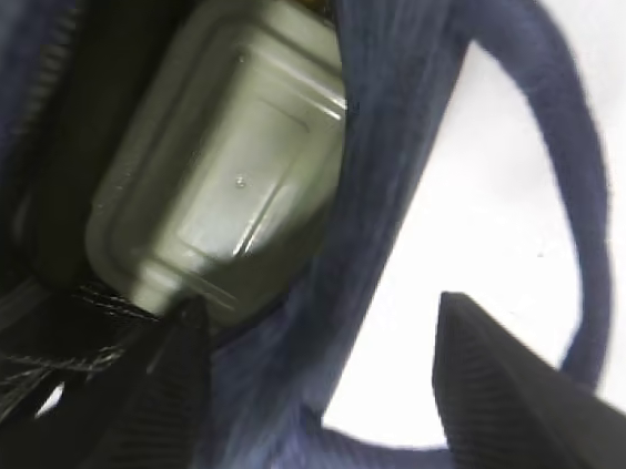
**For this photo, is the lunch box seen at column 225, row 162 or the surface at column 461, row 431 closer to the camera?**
surface at column 461, row 431

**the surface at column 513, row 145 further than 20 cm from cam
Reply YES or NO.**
YES

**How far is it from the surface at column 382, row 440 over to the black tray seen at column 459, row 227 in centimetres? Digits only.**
Not found

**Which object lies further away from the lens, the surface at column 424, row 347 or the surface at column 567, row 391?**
surface at column 424, row 347

